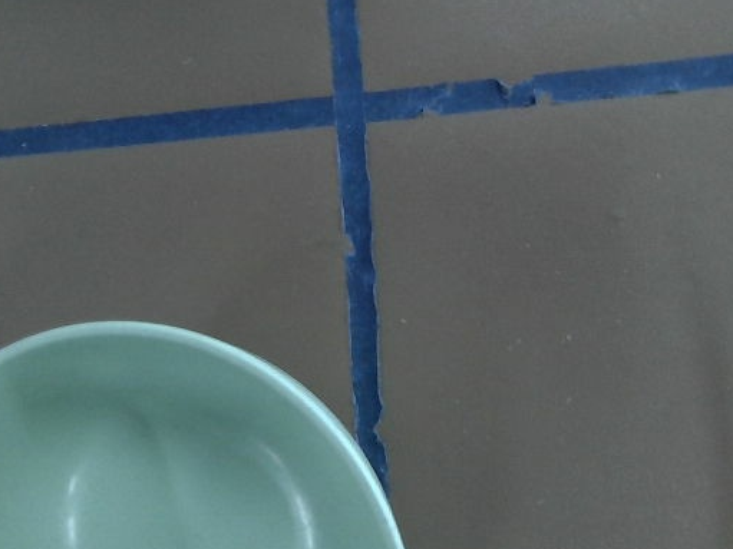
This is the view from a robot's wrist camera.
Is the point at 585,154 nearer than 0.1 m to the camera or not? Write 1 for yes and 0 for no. 0
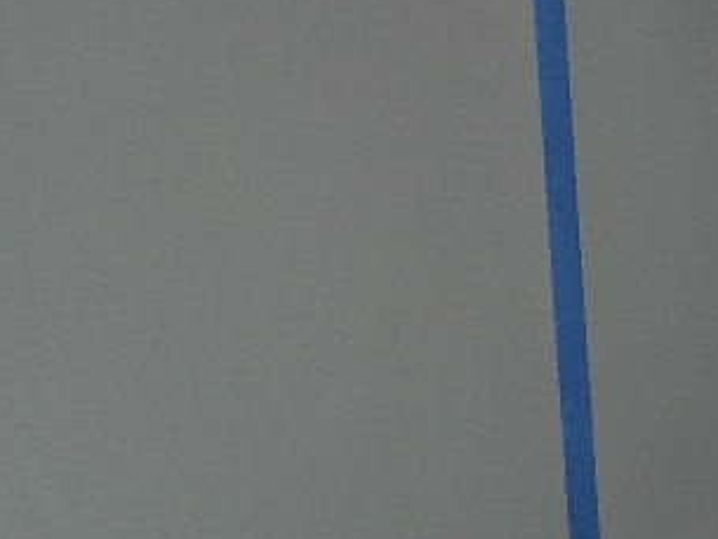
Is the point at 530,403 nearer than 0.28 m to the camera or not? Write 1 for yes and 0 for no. 0
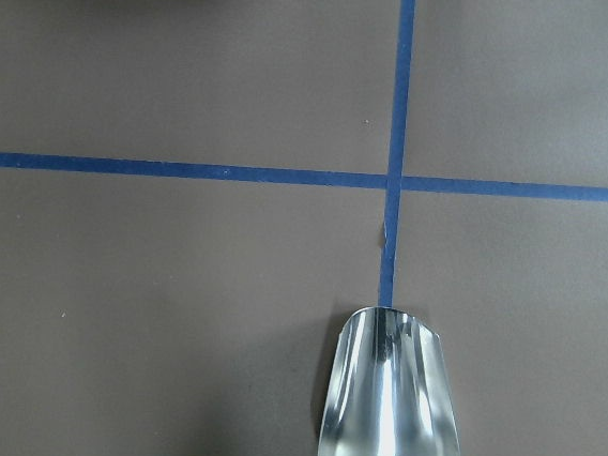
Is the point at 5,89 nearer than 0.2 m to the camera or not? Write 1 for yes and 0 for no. 0
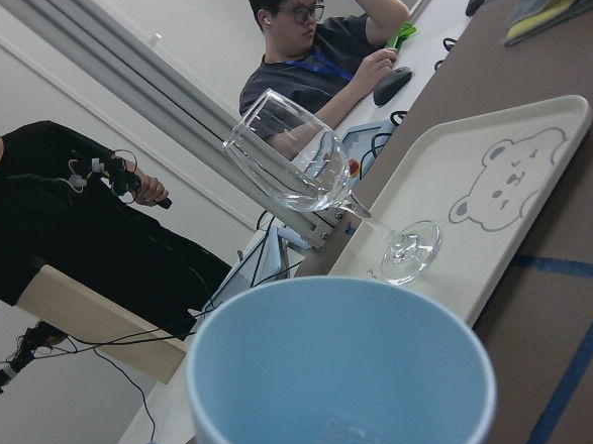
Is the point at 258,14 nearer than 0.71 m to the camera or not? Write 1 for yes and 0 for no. 0
